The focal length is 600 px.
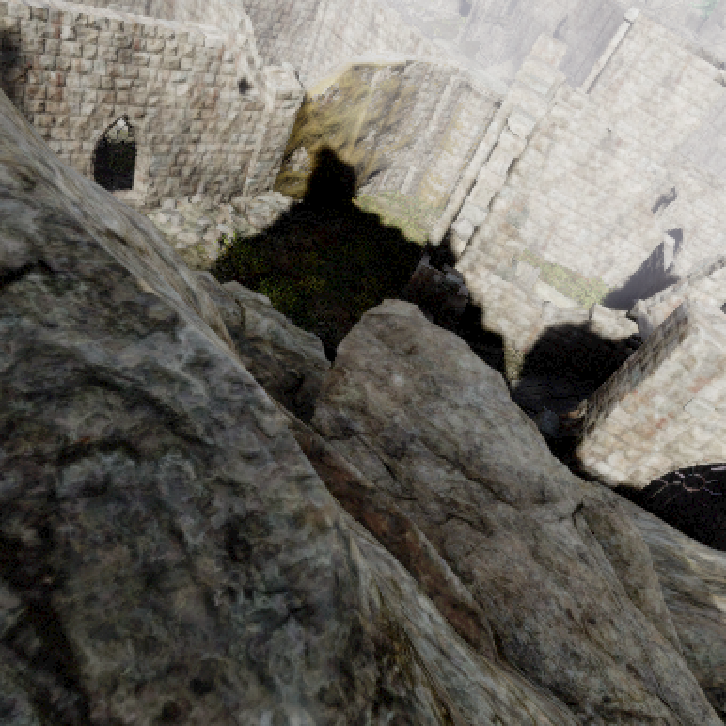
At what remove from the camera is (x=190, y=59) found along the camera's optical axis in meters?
19.2

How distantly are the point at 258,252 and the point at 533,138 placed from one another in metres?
10.1

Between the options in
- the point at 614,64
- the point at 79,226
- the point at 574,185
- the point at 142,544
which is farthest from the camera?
the point at 614,64

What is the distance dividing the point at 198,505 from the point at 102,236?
0.96m

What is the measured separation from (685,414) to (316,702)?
12.1 meters

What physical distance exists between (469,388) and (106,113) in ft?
58.7

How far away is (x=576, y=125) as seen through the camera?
2725cm

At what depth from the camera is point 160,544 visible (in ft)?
3.86

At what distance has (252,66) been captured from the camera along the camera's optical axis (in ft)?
75.8

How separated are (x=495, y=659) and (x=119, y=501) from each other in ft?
8.49

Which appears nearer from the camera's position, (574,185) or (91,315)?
(91,315)

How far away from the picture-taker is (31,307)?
145 cm

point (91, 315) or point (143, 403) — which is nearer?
point (143, 403)

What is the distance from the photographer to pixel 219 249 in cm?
2180

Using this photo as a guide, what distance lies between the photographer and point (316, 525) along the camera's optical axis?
1353mm

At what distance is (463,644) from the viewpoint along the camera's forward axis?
1.90m

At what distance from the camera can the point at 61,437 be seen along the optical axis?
4.13ft

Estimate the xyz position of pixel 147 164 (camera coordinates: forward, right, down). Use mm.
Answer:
(20925, -7401, -6752)

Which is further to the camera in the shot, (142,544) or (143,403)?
(143,403)

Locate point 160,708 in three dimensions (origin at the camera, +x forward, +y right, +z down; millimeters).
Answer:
(1012, -350, 598)

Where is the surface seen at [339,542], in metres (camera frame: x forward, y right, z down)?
(1.38, -0.06, 0.42)

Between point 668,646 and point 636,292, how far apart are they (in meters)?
27.1

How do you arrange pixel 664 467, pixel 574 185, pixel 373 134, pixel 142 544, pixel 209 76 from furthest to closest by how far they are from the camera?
pixel 574 185 → pixel 373 134 → pixel 209 76 → pixel 664 467 → pixel 142 544
